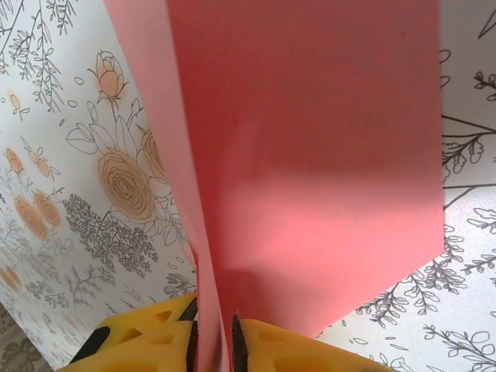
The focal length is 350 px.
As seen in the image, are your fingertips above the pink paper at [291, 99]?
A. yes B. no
B
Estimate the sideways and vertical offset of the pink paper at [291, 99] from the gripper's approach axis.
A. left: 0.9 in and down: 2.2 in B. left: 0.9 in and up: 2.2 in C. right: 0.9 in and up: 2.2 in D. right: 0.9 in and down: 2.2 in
C
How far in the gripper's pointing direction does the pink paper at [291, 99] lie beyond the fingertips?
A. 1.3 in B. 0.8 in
A
